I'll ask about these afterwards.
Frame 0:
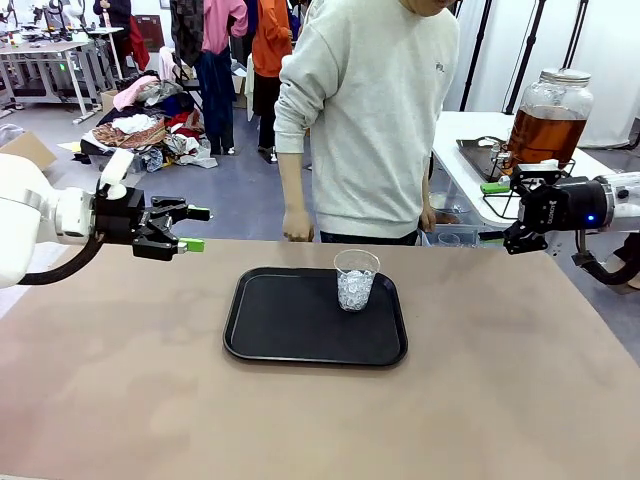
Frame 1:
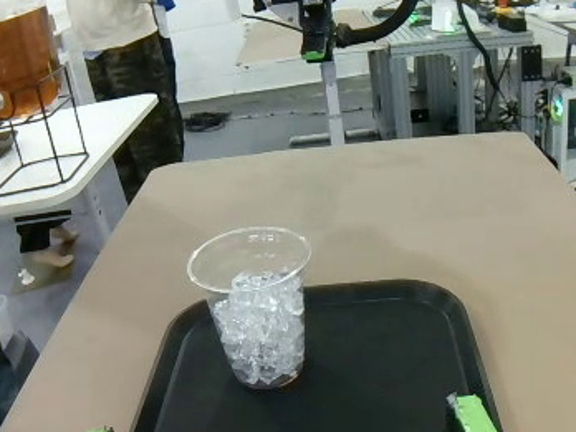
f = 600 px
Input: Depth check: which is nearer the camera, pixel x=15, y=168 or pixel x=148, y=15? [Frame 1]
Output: Pixel x=15, y=168
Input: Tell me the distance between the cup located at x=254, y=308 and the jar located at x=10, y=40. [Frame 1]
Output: 0.652 meters
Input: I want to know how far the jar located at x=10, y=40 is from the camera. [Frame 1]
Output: 0.821 meters
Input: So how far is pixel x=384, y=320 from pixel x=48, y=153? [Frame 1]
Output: 0.804 meters
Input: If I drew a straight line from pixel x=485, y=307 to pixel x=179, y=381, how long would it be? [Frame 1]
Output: 0.279 meters
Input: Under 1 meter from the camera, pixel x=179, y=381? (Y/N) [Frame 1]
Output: Y
